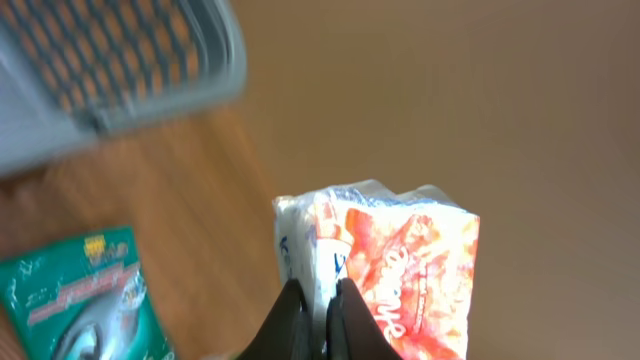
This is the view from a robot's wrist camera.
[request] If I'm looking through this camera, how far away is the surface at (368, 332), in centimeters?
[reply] About 6.3 centimeters from the camera.
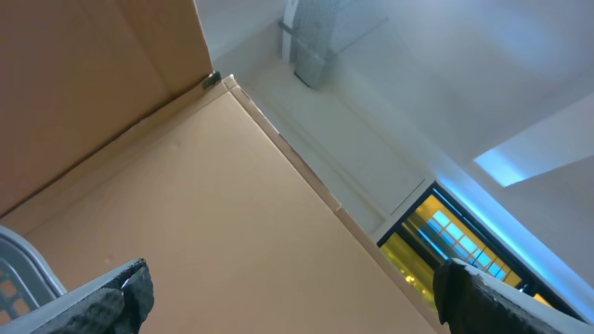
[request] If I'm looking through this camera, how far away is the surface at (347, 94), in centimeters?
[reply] About 282.7 centimeters from the camera.
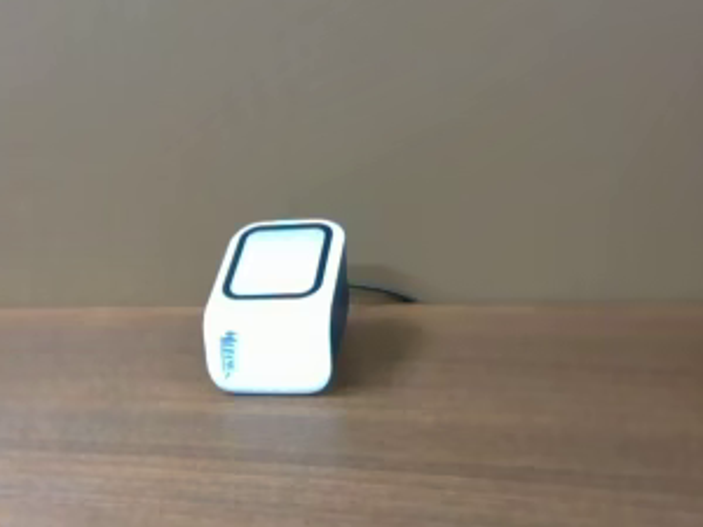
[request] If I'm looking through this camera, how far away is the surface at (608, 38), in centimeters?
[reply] About 54.3 centimeters from the camera.
